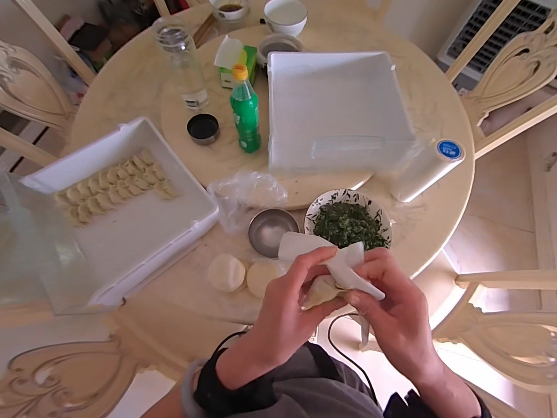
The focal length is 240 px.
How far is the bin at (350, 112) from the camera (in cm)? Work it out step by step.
Opposite edges: (269, 129), (413, 129)
Physical size: about 40.9 cm
Size in pixels = 413 - 269 = 144 px
Distance from the camera = focal length * physical size / size in pixels = 240 * 40.9 / 144 = 68.2 cm
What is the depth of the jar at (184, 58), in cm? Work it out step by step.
Opposite edges: (165, 18), (200, 109)
Physical size: about 26.9 cm
Size in pixels = sqrt((200 - 165)^2 + (109 - 18)^2) = 97 px
Distance from the camera = focal length * physical size / size in pixels = 240 * 26.9 / 97 = 66.6 cm
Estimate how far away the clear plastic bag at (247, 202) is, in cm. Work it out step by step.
Opposite edges: (218, 219), (287, 192)
Physical size: about 18.3 cm
Size in pixels = sqrt((287 - 218)^2 + (219 - 192)^2) = 74 px
Distance from the camera = focal length * physical size / size in pixels = 240 * 18.3 / 74 = 59.4 cm
